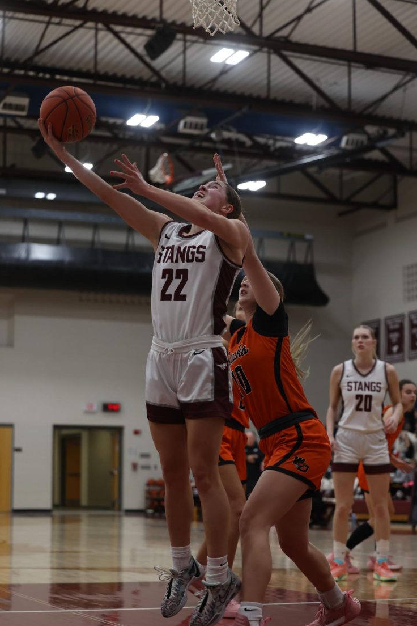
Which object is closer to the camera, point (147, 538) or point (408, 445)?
point (147, 538)

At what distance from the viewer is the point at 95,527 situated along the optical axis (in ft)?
55.7

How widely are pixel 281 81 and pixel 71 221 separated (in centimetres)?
763

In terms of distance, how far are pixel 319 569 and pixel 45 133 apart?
2.61 meters

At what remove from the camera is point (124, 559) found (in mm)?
9529

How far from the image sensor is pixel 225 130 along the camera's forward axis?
19.8m

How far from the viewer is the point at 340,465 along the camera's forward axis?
7.93 metres

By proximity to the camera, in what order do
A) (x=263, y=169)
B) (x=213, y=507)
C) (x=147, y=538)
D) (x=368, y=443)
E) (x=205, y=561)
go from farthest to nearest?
(x=263, y=169)
(x=147, y=538)
(x=368, y=443)
(x=205, y=561)
(x=213, y=507)

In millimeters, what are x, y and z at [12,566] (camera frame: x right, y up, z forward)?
(-1884, -2428, 8488)

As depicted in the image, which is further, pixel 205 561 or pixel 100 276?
pixel 100 276

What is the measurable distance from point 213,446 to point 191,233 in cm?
108

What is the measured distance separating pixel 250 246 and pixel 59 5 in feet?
38.0

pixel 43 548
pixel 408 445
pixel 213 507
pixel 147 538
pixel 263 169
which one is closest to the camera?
pixel 213 507

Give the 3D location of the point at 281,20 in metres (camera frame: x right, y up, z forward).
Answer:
(1.41, 5.65, 17.11)

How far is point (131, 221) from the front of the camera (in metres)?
4.62

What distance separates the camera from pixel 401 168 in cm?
2299

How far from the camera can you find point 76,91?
4.65 meters

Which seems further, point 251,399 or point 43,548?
point 43,548

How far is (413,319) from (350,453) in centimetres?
1714

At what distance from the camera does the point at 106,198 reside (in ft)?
14.5

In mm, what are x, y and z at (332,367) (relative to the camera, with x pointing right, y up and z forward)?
(3779, -1669, 27039)

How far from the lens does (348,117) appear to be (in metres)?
18.6

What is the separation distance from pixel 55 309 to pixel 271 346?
20.9 metres
